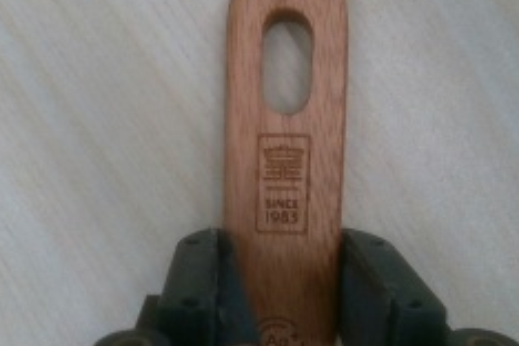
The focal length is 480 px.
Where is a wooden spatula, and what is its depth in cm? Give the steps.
Location: (282, 191)
Opposite edges: (228, 234), (339, 235)
Size in the image = √((339 − 228)² + (235 − 234)²) = 111 px
True size ≈ 2.2 cm
Distance = focal length × true size ÷ size in the image = 480 × 2.2 ÷ 111 = 9.5 cm
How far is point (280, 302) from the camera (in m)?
0.10
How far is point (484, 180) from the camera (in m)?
0.11
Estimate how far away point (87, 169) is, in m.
0.12
